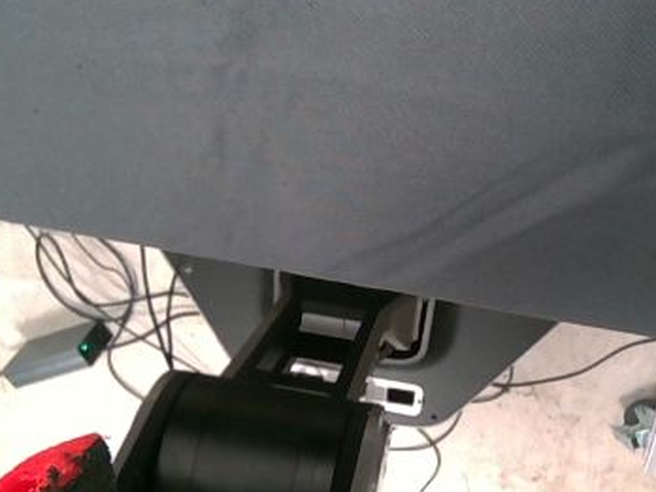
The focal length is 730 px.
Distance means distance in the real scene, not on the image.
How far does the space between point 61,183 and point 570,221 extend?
0.155m

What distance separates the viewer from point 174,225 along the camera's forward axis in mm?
235

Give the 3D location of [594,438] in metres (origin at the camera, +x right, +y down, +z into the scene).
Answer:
(0.557, 0.402, 1.450)

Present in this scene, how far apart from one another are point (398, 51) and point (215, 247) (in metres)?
0.086

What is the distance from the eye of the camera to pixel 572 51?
0.597 ft

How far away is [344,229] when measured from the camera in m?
0.223

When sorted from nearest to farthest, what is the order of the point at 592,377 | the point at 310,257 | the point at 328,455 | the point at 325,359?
the point at 310,257, the point at 328,455, the point at 325,359, the point at 592,377

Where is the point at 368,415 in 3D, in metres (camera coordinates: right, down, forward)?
(0.030, 0.126, 0.531)

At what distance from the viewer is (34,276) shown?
1.548 meters

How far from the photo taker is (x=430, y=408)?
3.380ft

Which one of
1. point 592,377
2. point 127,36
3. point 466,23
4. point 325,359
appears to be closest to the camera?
point 466,23

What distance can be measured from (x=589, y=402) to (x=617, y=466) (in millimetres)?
197

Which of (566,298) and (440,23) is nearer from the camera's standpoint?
(440,23)

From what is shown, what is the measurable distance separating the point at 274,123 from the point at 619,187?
9.8cm

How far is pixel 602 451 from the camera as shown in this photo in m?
1.463

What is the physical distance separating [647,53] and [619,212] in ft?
0.147

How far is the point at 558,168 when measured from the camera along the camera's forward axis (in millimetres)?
198

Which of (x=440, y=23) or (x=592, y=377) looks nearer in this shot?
(x=440, y=23)

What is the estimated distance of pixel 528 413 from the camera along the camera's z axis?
1.458 m

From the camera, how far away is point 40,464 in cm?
8.6

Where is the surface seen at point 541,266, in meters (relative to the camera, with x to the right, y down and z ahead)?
(0.064, 0.006, 0.214)

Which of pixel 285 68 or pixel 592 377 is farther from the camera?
pixel 592 377
